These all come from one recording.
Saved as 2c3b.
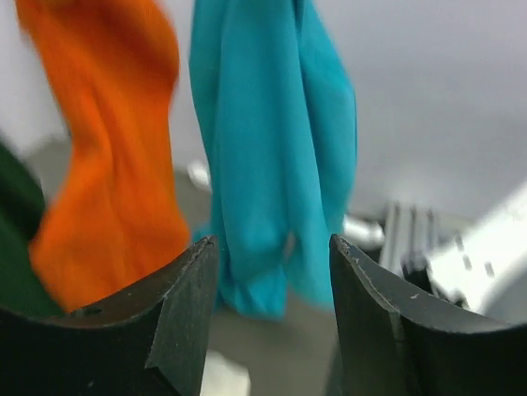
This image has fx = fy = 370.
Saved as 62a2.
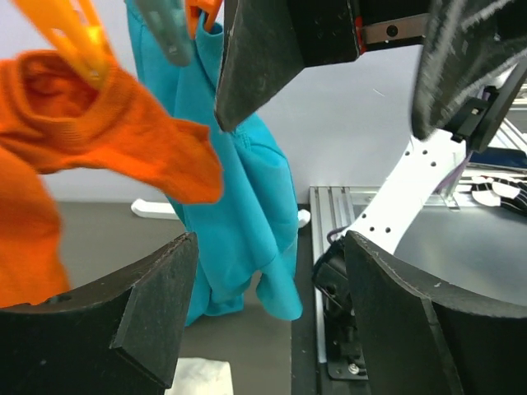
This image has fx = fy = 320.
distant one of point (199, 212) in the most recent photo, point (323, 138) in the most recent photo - point (323, 138) in the most recent photo
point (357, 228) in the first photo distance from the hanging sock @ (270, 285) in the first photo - 221 millimetres
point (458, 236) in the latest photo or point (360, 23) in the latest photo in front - point (360, 23) in the latest photo
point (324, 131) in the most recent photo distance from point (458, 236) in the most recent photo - 330 millimetres
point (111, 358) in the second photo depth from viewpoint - 71 millimetres
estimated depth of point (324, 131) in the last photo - 648 millimetres
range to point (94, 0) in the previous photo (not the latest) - 128 millimetres
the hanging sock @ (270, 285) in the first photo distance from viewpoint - 467 millimetres
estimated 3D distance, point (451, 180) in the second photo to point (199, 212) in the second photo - 595 millimetres
